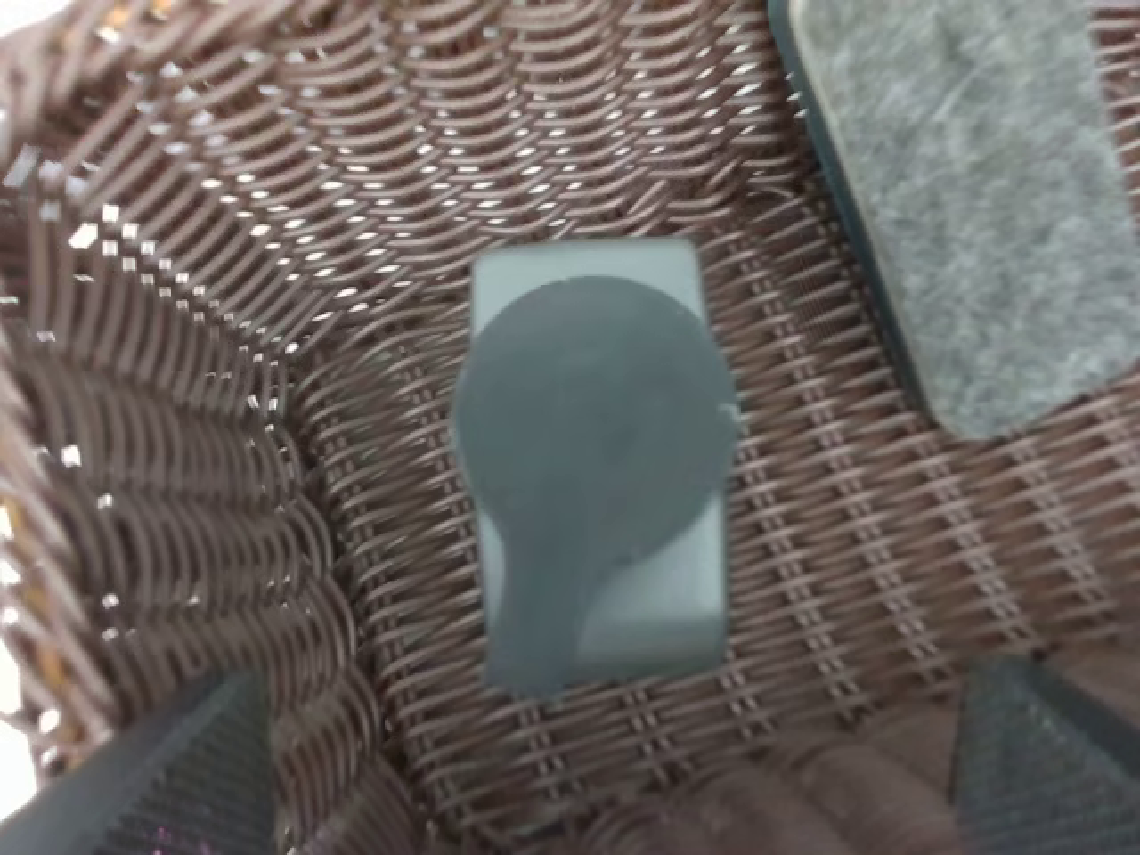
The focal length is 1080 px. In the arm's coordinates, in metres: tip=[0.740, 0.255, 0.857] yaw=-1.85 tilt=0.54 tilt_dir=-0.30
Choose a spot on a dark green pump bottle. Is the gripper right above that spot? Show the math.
Dark green pump bottle: pixel (597, 471)
Where the gripper would land: (600, 680)
Error right in the image: about -0.001 m
Error up in the image: about 0.026 m
Image right, in the arm's axes = (cos(yaw), sin(yaw)) = (cos(-1.85), sin(-1.85)) = (-0.276, -0.961)
Image up, in the arm's axes = (-sin(yaw), cos(yaw)) = (0.961, -0.276)
Move = error right * image right + error up * image up = -0.001 * (-0.276, -0.961) + 0.026 * (0.961, -0.276) = (0.025, -0.006) m
Goal = tip + move = (0.740, 0.255) + (0.025, -0.006) = (0.765, 0.249) m
Length of the move = sqrt(0.025^2 + (-0.006)^2) = 0.026 m
Lined up (within 0.02 m)? 0.026 >= 0.02, so no
